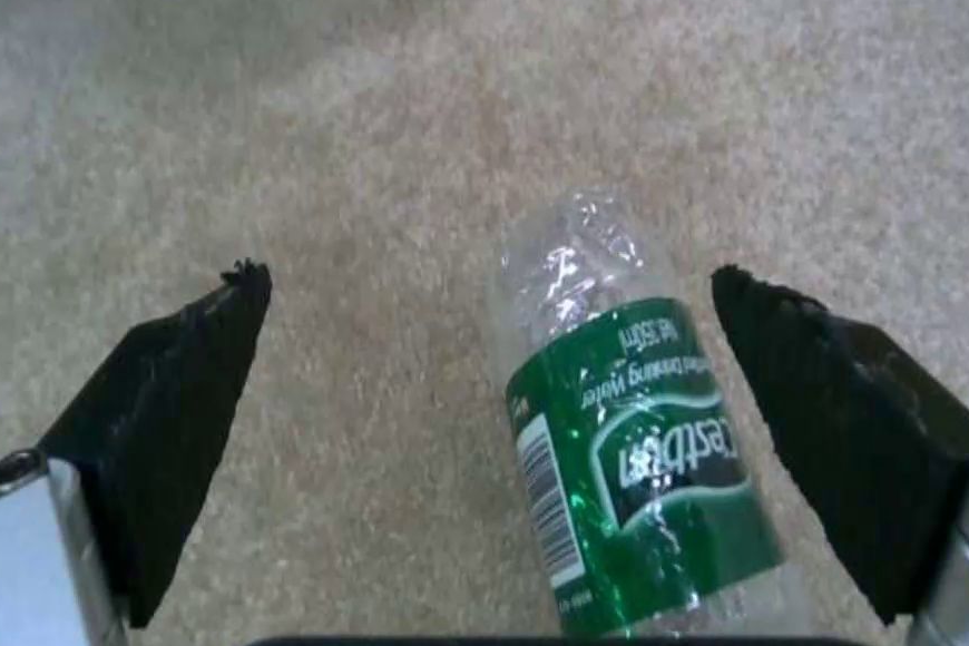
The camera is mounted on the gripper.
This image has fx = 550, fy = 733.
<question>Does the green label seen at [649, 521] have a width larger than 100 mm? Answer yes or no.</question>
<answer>no</answer>
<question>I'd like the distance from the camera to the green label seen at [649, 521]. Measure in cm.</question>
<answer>Somewhere near 12.5 cm.</answer>
